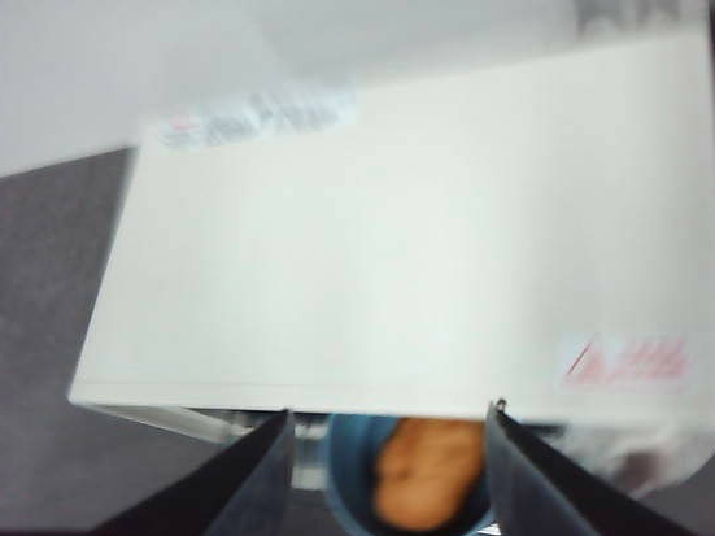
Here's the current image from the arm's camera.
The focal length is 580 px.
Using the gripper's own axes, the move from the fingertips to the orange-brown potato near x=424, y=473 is 16 millimeters right, 134 millimeters down and 160 millimeters forward.
